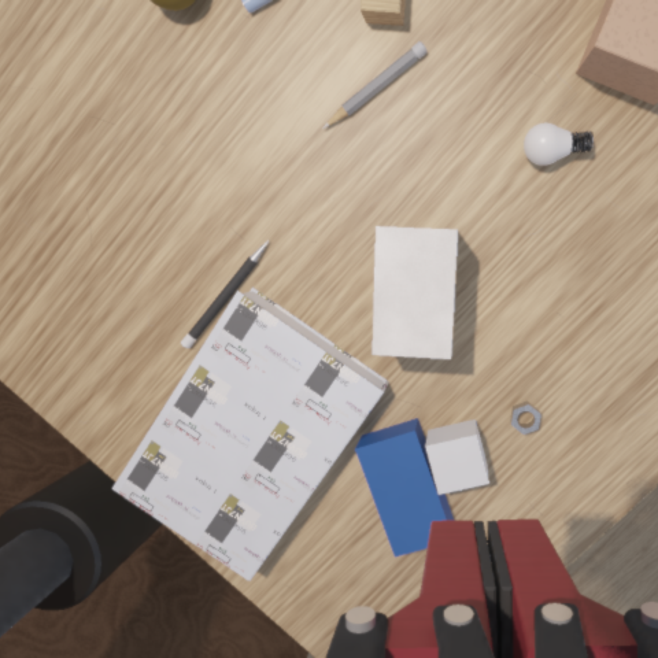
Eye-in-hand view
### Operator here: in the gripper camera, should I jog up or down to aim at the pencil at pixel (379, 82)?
Up, in the camera frame.

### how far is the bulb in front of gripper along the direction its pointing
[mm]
Roughly 264 mm ahead of the tips.

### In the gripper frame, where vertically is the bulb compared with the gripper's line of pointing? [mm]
That's 138 mm up, gripper frame.

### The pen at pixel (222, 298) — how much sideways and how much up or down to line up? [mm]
You'd go 161 mm to the left and 38 mm up.

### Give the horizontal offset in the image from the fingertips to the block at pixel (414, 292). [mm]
23 mm to the left to line up with the block at pixel (414, 292).

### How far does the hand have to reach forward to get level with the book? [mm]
The book: 275 mm.

